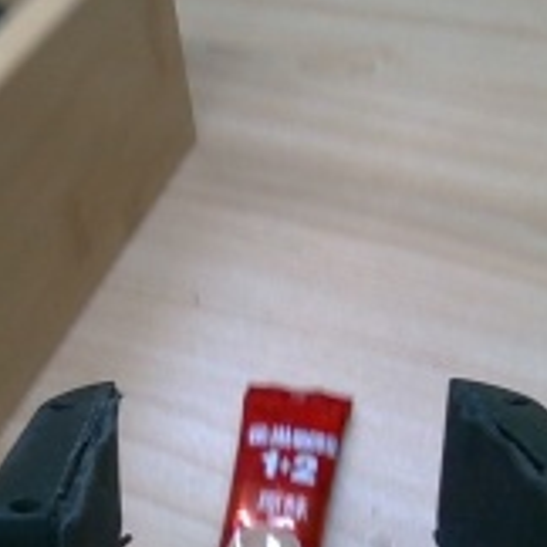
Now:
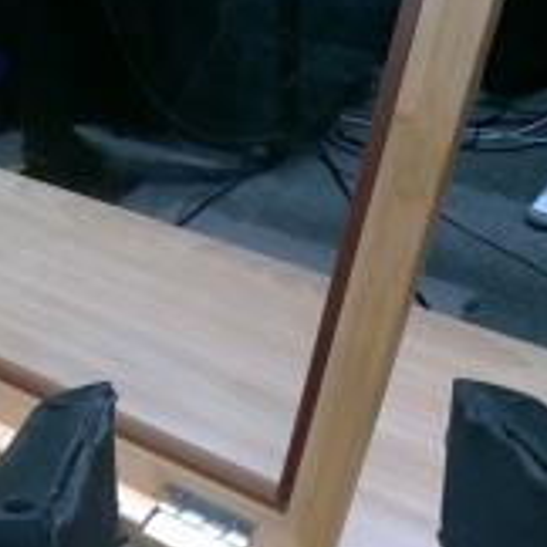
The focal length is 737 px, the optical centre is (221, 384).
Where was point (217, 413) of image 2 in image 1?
out of view
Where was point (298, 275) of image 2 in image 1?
out of view
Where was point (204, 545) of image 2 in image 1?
out of view
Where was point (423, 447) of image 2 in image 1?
out of view
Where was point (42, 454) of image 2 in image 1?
on the gripper
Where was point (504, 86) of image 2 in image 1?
out of view
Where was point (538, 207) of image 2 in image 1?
out of view
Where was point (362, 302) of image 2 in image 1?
out of view
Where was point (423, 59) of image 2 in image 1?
out of view
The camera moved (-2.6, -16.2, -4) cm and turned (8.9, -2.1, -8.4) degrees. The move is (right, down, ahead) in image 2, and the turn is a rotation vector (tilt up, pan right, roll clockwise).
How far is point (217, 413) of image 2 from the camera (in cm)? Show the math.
In image 1: out of view, so can't triangulate
Depth ≈ 27.0 cm
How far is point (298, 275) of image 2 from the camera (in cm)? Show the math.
In image 1: out of view, so can't triangulate
Depth ≈ 25.0 cm
